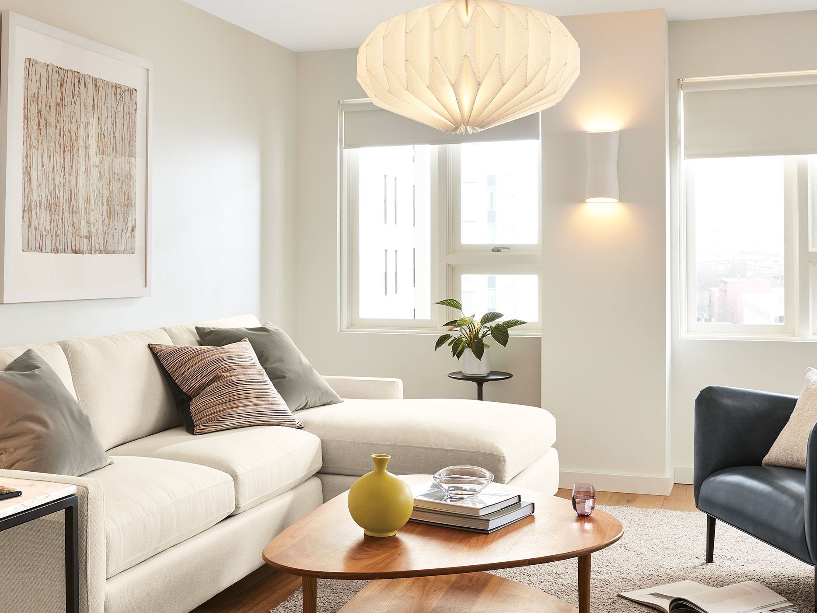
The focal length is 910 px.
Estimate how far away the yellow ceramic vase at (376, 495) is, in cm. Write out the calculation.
Opposite edges: (380, 453), (380, 537)
True size ≈ 22.8 cm
Size in pixels = 537 − 453 = 84 px
Distance = focal length × true size ÷ size in pixels = 910 × 22.8 ÷ 84 = 247.0 cm
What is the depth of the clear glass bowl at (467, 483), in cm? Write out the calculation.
Opposite edges: (433, 476), (493, 476)
True size ≈ 18.8 cm
Size in pixels = 493 − 433 = 60 px
Distance = focal length × true size ÷ size in pixels = 910 × 18.8 ÷ 60 = 285.1 cm
